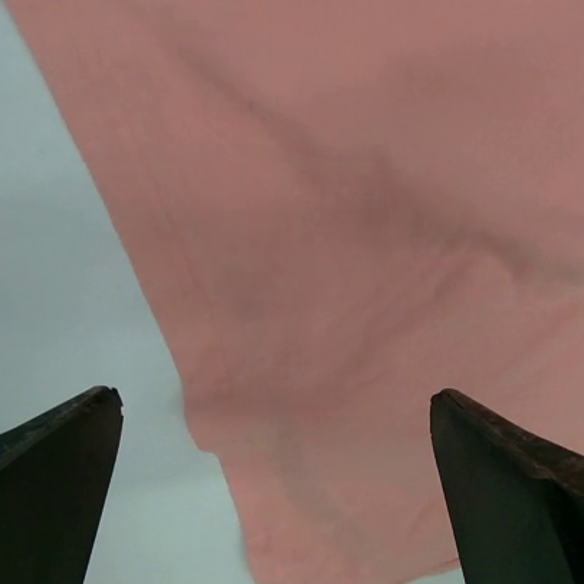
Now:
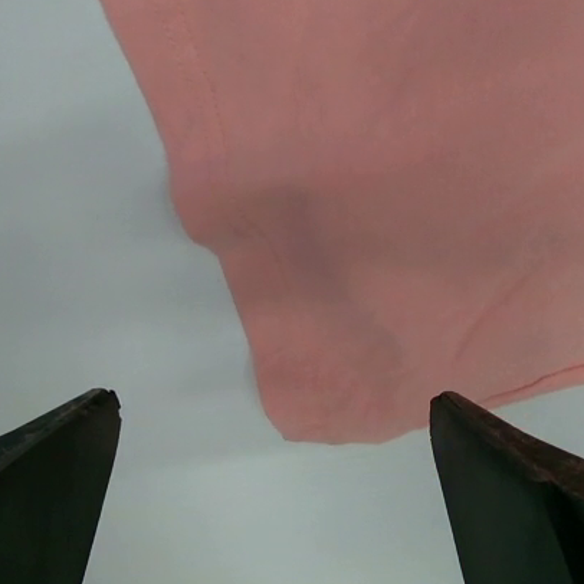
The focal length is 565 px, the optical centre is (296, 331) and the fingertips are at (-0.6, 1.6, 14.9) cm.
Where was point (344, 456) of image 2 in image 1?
out of view
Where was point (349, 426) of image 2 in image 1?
out of view
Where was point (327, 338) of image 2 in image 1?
[305, 522]
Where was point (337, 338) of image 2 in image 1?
[313, 522]
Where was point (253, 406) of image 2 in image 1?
[243, 573]
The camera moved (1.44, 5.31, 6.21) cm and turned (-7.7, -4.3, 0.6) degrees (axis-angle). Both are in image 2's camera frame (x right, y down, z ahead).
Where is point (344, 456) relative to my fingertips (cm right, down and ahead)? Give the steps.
Match in image 1: out of view, so can't triangulate
Depth ≈ 25.1 cm
Right of the camera = (x − centre x) × depth ÷ focal length = (344 − 296) × 25.1 ÷ 565 = 2.1 cm
Down from the camera = (y − centre y) × depth ÷ focal length = (456 − 331) × 25.1 ÷ 565 = 5.6 cm
Offset = (right, down, depth) − fingertips = (2.1, 5.6, 25.1) − (-0.6, 1.6, 14.9) = (2.7, 4.0, 10.2) cm
Between the fingers? no
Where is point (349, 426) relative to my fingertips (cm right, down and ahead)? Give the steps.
Match in image 1: out of view, so can't triangulate
Depth ≈ 24.3 cm
Right of the camera = (x − centre x) × depth ÷ focal length = (349 − 296) × 24.3 ÷ 565 = 2.3 cm
Down from the camera = (y − centre y) × depth ÷ focal length = (426 − 331) × 24.3 ÷ 565 = 4.1 cm
Offset = (right, down, depth) − fingertips = (2.3, 4.1, 24.3) − (-0.6, 1.6, 14.9) = (2.9, 2.5, 9.4) cm
Between the fingers? no
